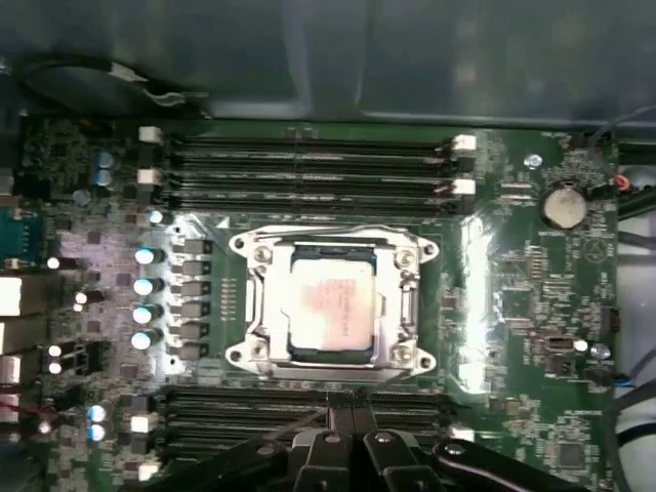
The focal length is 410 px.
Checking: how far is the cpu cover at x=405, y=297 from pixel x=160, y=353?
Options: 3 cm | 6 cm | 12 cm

12 cm

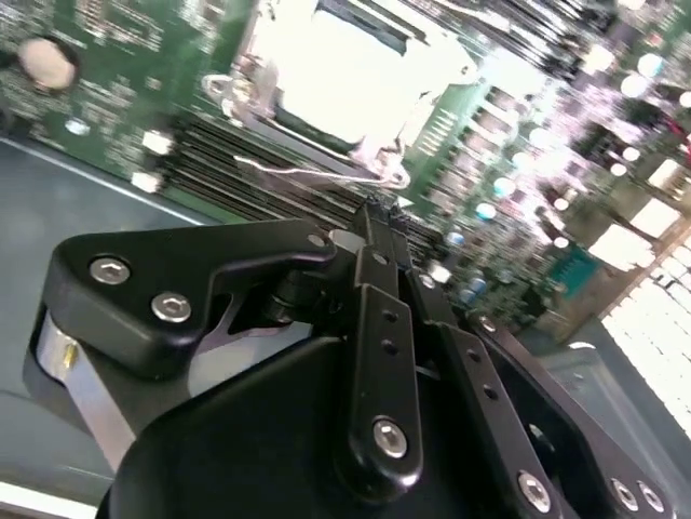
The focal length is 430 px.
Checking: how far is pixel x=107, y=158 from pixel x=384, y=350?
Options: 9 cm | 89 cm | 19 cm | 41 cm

19 cm

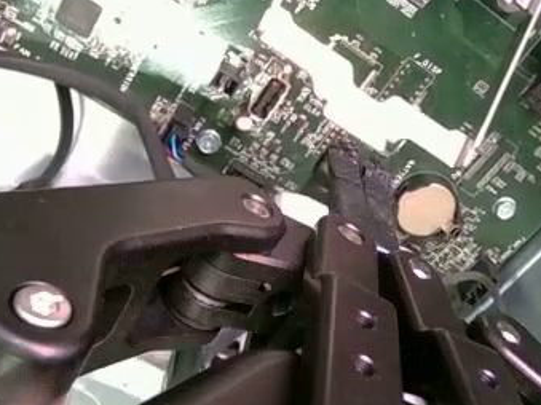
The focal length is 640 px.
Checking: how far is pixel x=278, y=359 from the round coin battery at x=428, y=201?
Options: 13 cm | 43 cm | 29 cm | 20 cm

13 cm

